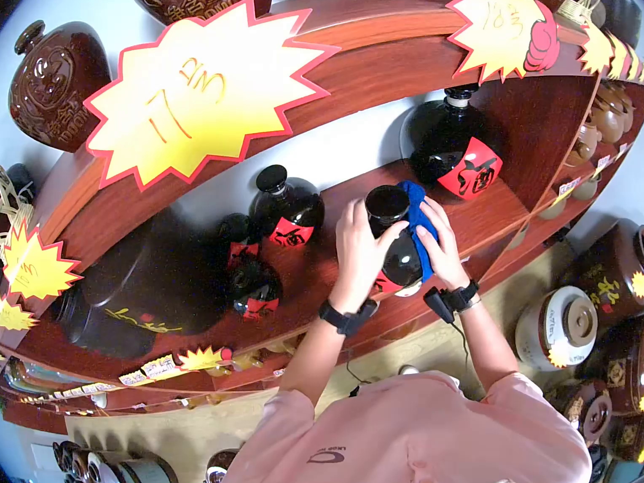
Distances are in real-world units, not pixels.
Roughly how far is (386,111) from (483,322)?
48.5 cm

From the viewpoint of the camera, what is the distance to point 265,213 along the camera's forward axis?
51.2 centimetres

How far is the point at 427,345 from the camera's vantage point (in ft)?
4.449

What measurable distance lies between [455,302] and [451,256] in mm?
84

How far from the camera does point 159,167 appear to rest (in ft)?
0.443

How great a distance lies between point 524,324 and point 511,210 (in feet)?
3.313

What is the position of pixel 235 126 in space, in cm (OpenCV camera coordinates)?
(-5.1, -6.8, 13.6)

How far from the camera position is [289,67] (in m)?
0.114

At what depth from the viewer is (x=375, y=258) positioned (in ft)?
1.145

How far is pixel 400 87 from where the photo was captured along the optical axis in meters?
0.153

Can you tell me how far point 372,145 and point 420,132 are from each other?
0.472ft

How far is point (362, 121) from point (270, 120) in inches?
18.97

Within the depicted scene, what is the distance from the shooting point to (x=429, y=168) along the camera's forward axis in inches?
18.82

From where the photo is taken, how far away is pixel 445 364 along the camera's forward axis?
1.257m

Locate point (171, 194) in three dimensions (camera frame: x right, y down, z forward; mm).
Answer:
(-110, -34, 163)

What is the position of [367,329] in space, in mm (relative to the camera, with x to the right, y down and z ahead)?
(188, 362, 1017)

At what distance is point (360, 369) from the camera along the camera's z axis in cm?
141.5
